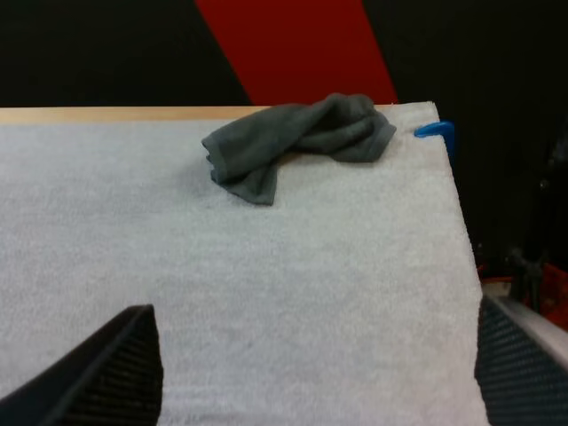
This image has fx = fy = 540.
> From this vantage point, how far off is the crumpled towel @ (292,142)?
68.2 cm
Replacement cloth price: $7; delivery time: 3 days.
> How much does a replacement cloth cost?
A replacement cloth costs $7.
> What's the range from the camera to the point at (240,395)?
45.8 cm
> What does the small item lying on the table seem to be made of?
It seems to be made of soft fabric.
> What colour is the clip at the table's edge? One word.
Blue
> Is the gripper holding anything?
No, the gripper doesn't appear to be holding or touching anything.
